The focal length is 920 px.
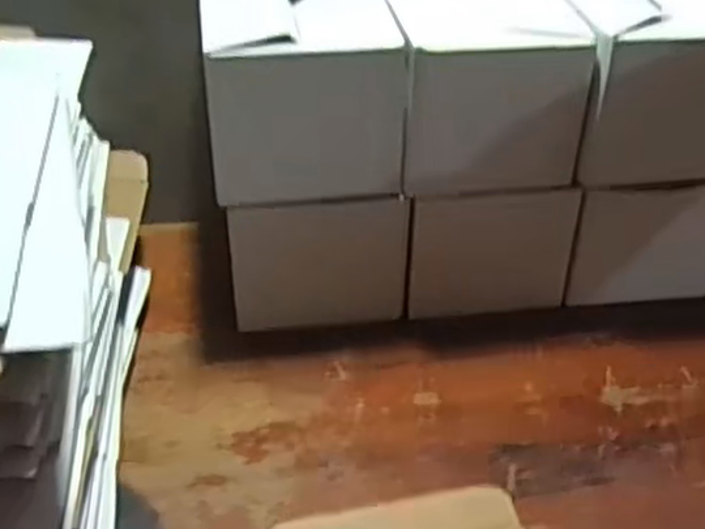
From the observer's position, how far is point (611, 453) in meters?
0.442

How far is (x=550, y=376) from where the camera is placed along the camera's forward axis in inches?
19.10

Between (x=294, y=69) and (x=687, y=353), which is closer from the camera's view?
(x=294, y=69)

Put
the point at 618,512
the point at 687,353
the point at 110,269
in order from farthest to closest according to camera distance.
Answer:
the point at 687,353 > the point at 110,269 > the point at 618,512

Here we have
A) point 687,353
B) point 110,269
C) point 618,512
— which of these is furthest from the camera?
point 687,353

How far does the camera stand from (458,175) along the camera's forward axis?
1.557 ft

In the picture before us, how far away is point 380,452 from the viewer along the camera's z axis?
17.49 inches

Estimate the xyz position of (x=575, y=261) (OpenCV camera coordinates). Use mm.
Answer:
(126, -1, 515)

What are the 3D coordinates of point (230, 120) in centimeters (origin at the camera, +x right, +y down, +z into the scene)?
(-5.7, -6.8, 44.1)

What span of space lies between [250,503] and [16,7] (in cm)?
29.6

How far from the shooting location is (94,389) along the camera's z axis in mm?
414

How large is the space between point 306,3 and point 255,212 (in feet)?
0.376

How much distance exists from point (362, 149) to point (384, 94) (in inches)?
1.25

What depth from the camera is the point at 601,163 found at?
1.539 ft

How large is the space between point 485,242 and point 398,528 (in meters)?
0.182

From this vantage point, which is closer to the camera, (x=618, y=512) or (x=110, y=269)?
(x=618, y=512)

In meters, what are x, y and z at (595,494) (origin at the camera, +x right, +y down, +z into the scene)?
(0.113, 0.107, 0.420)

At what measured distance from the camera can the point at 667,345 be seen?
0.509 meters

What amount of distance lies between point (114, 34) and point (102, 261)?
0.157 metres

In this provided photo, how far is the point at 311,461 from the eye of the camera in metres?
0.441

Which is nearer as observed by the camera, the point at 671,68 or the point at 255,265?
the point at 671,68

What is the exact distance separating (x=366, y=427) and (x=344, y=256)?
0.311ft

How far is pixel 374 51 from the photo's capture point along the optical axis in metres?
0.430
